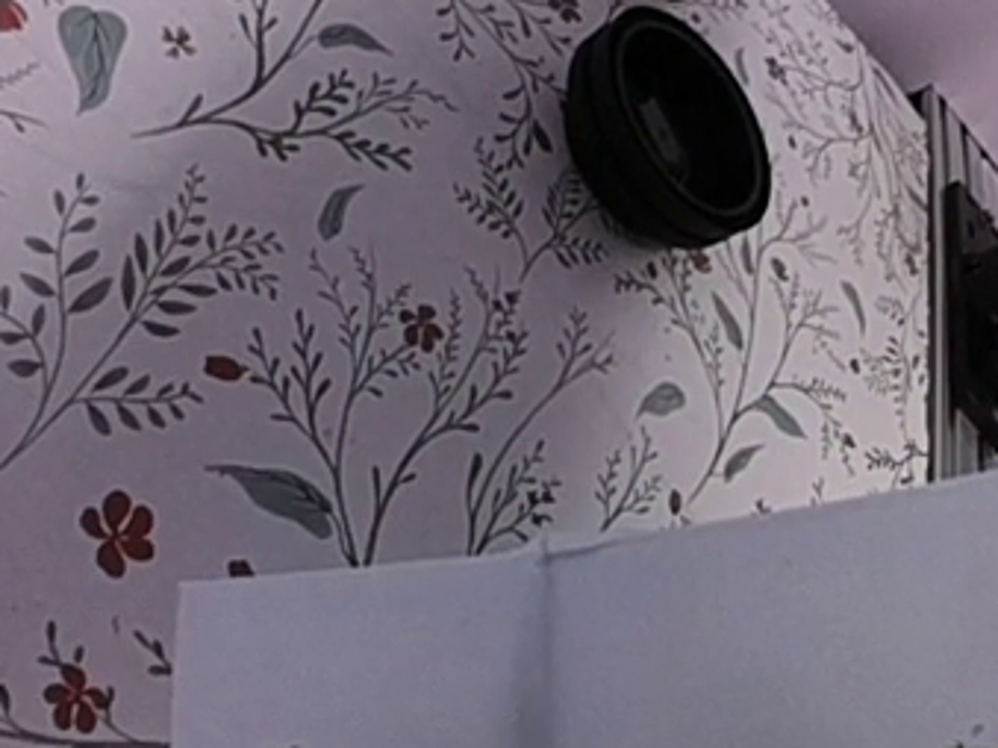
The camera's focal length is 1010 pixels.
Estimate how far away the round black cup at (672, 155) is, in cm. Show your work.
Actual span: about 8.4 cm
Opposite edges: (607, 24), (716, 242)
Apparent span = sqrt((716 - 607)^2 + (242 - 24)^2) = 244 px
Depth = focal length * actual span / apparent span = 1010 * 8.4 / 244 = 34.8 cm
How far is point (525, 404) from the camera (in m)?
0.282
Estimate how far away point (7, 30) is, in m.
0.206
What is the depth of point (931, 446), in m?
0.461
